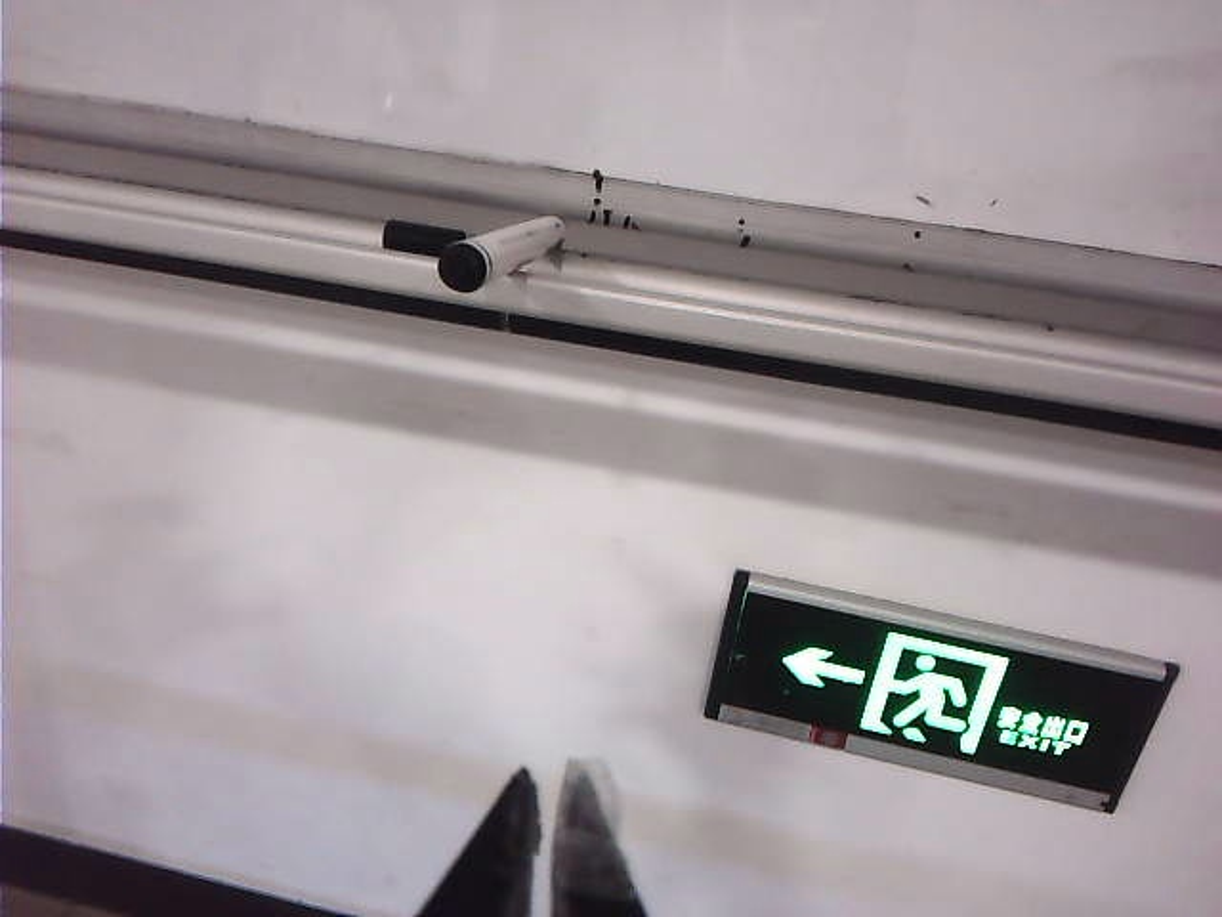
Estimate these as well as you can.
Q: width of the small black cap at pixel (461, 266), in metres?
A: About 0.015 m, judging by the image.
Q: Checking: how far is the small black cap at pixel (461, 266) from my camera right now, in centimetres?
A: The depth is 27.0 cm.
